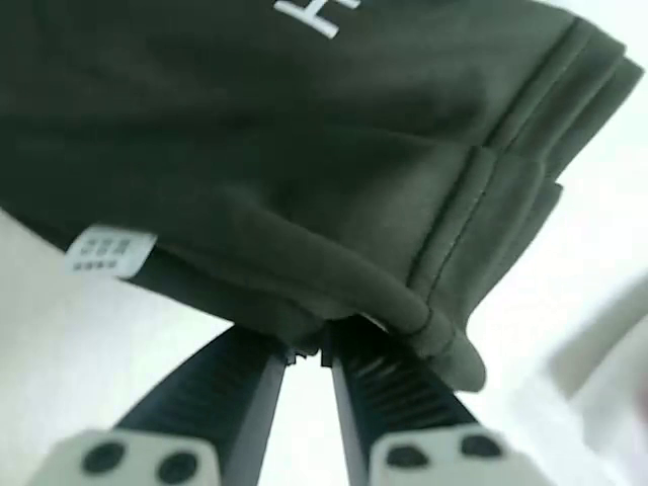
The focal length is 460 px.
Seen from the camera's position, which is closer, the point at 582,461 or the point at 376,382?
the point at 376,382

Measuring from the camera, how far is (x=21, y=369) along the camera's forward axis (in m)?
0.162

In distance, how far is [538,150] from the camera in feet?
0.517

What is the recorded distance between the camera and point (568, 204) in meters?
0.178

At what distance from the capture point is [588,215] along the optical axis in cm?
18.0

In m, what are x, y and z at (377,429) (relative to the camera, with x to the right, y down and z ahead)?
(0.008, 0.033, 0.082)

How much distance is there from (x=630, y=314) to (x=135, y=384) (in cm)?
19.8

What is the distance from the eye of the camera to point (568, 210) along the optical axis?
178 millimetres

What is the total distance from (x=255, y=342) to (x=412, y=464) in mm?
52

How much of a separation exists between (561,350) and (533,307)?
24mm

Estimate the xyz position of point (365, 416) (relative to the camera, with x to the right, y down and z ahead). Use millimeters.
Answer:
(6, 32, 85)

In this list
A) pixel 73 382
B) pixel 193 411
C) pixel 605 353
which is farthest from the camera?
pixel 605 353

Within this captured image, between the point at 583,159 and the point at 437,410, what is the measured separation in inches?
5.24

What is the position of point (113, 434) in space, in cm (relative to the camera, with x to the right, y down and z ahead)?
(-3.6, 3.2, 7.6)

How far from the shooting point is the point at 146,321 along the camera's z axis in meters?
0.165

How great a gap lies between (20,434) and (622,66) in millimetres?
251

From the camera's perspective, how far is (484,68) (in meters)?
0.153

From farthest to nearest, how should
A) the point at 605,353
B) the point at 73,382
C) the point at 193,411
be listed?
the point at 605,353
the point at 73,382
the point at 193,411

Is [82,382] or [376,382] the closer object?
[376,382]

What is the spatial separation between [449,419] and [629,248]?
14.4cm

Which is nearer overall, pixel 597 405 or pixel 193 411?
pixel 193 411

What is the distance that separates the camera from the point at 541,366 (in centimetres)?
18.9

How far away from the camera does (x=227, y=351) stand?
10.6 centimetres
